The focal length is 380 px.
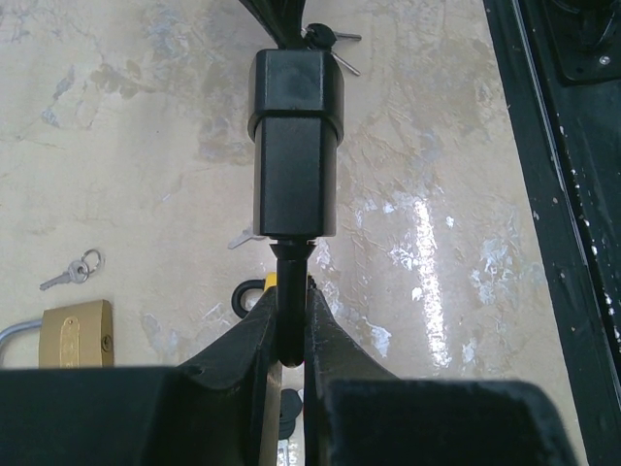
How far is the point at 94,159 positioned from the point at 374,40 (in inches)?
11.88

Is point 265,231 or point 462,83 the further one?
point 462,83

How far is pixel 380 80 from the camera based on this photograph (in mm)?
371

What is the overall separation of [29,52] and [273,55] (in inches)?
17.86

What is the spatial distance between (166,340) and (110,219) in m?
0.124

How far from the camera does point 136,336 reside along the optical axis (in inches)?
12.20

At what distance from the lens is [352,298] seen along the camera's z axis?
31.1 centimetres

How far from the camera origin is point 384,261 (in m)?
0.318

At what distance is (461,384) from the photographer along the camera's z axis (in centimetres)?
3.3

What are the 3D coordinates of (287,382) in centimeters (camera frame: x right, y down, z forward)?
(-2.3, 11.5, 29.4)

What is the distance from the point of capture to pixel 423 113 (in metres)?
0.358

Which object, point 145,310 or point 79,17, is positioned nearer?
point 145,310

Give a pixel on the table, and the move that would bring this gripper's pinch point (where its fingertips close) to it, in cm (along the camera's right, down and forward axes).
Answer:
(146, 126), offset (-15.9, -13.2, 22.0)

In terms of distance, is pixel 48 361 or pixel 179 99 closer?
pixel 48 361

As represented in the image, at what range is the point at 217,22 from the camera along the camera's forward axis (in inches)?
15.82

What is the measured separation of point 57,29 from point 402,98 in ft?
1.250

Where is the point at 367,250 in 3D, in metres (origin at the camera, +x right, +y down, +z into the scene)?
(0.043, 0.013, 0.322)

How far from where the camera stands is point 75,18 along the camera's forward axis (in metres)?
0.413
